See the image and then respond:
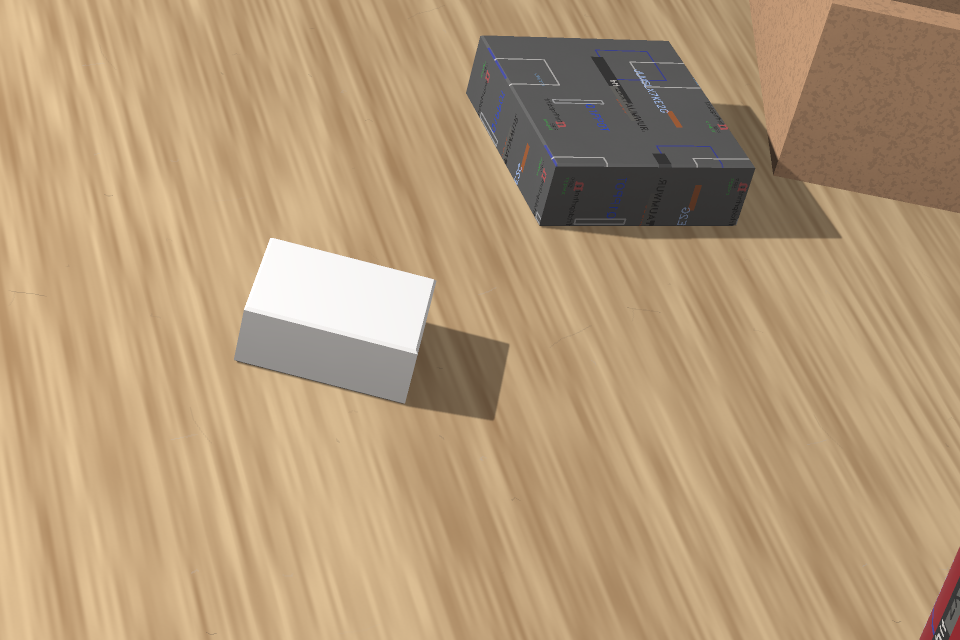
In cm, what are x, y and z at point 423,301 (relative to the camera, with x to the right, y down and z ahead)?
(-1.8, -0.6, 79.1)

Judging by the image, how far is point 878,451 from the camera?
2.679 feet

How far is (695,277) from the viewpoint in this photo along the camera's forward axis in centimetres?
87.6

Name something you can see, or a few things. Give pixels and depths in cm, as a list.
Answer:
- box (607, 132): 89.0 cm

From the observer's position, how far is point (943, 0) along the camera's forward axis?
109.3cm

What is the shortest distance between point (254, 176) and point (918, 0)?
1.176 ft

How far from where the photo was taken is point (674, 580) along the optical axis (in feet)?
2.432

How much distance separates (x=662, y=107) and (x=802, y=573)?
22.2 cm

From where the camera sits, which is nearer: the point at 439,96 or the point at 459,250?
the point at 459,250

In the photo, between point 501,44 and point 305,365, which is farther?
point 501,44

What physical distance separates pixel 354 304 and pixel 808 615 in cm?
16.9

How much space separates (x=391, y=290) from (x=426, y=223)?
7.9cm

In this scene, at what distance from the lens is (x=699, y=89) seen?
3.053ft

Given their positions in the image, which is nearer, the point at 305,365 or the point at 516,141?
the point at 305,365

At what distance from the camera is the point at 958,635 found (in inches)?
23.85

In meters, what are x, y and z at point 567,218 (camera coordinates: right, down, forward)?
(0.031, -0.036, 0.882)

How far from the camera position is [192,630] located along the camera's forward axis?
680 mm

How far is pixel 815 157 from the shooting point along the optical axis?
37.01 inches
